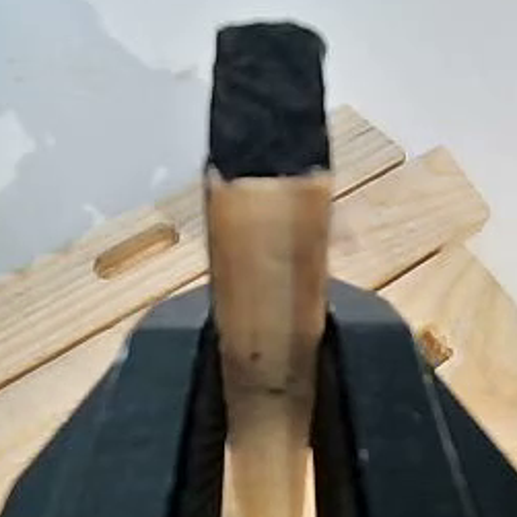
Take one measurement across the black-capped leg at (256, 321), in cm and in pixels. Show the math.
True size ≈ 1.3 cm
Edges: (215, 321), (324, 321)
Apparent size = 324 - 215 = 109 px
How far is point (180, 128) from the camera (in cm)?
26.7
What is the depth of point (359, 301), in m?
0.09
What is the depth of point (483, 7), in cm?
31.7
